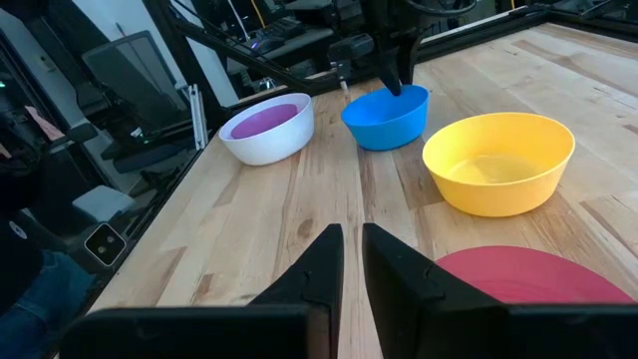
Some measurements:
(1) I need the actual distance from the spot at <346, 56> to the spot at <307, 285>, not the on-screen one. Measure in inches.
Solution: 15.0 inches
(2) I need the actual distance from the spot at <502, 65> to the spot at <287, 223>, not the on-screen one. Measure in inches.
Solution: 17.6 inches
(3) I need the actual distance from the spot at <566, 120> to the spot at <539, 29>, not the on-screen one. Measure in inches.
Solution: 14.7 inches
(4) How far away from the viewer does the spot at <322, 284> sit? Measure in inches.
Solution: 2.6 inches
